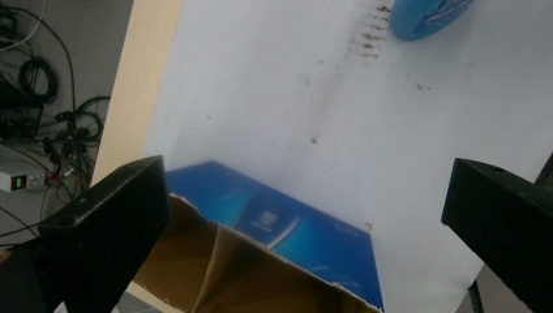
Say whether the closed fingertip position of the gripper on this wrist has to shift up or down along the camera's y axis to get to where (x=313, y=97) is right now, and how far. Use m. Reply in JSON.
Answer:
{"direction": "up", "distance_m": 0.085}

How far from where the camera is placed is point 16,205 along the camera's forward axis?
1422 mm

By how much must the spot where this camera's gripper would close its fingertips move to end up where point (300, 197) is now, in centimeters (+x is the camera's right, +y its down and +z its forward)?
(2.3, 4.9, 27.9)

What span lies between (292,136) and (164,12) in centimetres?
26.9

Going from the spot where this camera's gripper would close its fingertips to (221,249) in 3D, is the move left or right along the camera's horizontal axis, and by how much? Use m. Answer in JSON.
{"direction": "left", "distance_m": 0.063}

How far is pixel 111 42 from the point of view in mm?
1157

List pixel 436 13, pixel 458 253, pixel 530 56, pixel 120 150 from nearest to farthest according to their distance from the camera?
pixel 436 13 < pixel 530 56 < pixel 458 253 < pixel 120 150

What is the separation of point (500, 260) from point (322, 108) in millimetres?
312

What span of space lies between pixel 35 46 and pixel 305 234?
1.551 meters

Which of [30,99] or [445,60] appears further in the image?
[30,99]

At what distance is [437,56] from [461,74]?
0.113 ft

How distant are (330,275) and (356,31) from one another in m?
0.283

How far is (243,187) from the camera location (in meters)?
0.356

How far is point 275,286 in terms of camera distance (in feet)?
1.139

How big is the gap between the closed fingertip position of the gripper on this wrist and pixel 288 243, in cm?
16.7

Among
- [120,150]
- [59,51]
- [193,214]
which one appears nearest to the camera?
[193,214]

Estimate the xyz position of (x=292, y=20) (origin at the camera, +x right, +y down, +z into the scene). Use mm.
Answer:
(21, -176, 364)

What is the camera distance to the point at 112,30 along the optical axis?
1150mm

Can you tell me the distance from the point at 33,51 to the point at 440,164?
1.638 meters

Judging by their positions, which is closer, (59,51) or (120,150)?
(120,150)

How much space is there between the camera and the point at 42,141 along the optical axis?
1286mm

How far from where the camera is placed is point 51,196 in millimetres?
1338

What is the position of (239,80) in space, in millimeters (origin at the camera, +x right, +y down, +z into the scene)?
(-52, -106, 390)

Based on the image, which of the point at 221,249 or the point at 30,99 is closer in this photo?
the point at 221,249

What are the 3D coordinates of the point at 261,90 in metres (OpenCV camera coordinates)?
(-0.021, -0.090, 0.385)

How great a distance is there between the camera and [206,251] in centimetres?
36.2

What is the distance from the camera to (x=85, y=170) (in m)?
1.266
